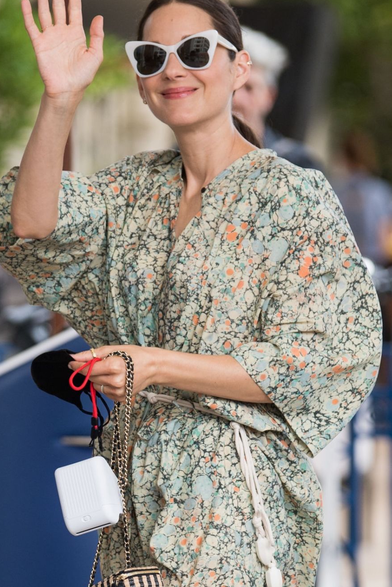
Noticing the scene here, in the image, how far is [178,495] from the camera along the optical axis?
4645mm

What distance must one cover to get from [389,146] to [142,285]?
4676 cm

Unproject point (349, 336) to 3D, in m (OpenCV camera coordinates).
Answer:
(0.28, 0.08, 4.75)

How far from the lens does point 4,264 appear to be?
503 cm

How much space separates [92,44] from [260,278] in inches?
20.6

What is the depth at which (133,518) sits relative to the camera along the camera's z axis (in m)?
4.85

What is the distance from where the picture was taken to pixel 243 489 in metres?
4.63

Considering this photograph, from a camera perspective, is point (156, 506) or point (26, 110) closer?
point (156, 506)

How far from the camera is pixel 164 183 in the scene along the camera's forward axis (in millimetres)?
5057

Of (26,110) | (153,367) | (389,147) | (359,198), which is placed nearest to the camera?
(153,367)

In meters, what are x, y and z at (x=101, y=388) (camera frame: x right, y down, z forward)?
(-0.17, 0.17, 4.52)

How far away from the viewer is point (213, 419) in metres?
4.72

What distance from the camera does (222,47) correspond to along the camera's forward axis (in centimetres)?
488

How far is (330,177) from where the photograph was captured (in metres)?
31.5

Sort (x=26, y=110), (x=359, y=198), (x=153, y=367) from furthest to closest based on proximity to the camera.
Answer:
(x=359, y=198)
(x=26, y=110)
(x=153, y=367)

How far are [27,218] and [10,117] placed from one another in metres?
12.1

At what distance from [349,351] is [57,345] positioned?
1514mm

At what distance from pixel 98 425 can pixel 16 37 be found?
450 inches

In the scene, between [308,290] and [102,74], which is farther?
[102,74]

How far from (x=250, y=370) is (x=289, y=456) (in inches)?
12.5

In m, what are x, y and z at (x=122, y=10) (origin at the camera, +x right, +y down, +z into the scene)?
(-0.41, -1.59, 14.46)

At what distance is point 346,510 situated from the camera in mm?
15855
